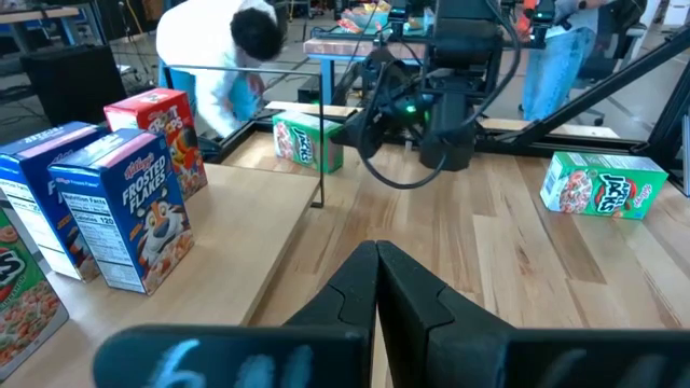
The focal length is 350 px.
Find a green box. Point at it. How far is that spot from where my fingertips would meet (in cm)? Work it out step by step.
Where the fingertips would meet: at (379, 258), depth: about 11.0 cm
Green box: at (295, 125), depth: about 55.7 cm
Forward = object depth - fingertip depth = 55.7 - 11.0 = 44.7 cm
Right of the fingertips: about -9.2 cm
Down from the fingertips: about -13.3 cm
Total distance = sqrt(forward^2 + right^2 + down^2) = sqrt(44.7^2 + (-9.2)^2 + (-13.3)^2) = 47.5 cm
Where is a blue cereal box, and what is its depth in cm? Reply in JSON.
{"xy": [27, 155], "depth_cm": 25.0}
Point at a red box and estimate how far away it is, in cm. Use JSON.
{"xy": [156, 112], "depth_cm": 35.3}
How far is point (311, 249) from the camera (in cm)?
41.3
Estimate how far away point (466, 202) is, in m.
0.498
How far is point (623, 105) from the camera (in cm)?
319.3
